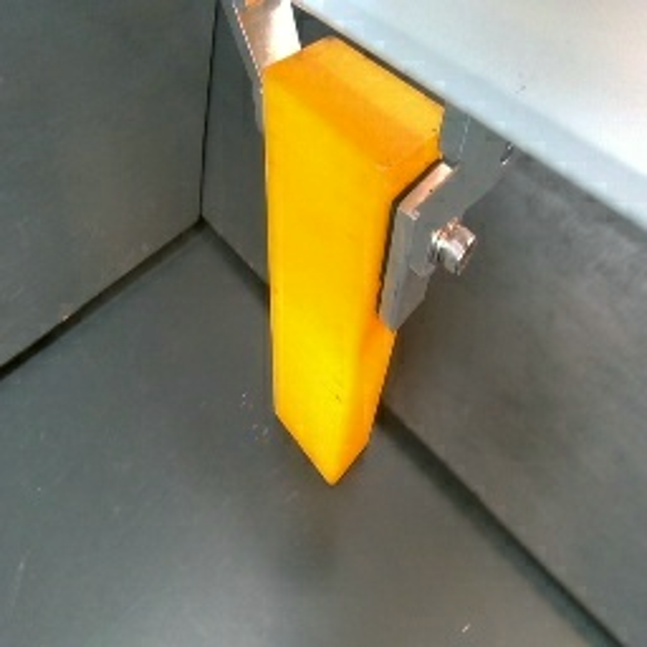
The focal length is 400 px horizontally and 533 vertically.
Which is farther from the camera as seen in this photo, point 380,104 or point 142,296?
point 142,296

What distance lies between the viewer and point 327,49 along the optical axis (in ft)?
0.416

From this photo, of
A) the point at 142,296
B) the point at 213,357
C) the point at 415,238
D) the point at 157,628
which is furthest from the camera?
the point at 142,296

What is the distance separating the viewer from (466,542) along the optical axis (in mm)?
204

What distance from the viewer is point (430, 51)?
7.1cm

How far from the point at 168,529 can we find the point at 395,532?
0.117 m

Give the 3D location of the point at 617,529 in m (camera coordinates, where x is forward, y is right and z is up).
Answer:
(0.178, 0.137, -0.069)

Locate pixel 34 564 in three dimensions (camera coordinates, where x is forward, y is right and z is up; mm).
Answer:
(190, -136, -87)

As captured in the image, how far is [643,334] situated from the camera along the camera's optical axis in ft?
0.582

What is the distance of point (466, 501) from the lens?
214 millimetres

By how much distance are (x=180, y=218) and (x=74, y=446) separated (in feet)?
0.446

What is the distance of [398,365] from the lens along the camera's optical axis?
225mm

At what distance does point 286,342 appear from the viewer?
7.15 inches

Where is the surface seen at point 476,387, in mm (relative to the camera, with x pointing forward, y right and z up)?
(206, 84, -24)

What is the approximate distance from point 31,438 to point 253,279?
0.150m

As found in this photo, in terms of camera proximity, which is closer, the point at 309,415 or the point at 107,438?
the point at 309,415

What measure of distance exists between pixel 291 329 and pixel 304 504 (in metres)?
0.079

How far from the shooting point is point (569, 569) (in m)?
0.186

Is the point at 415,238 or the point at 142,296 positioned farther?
the point at 142,296

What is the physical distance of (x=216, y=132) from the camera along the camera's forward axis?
295 mm

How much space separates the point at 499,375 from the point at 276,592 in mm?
137

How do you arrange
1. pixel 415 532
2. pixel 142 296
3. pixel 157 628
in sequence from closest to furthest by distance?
1. pixel 157 628
2. pixel 415 532
3. pixel 142 296

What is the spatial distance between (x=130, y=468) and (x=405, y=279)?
0.570ft
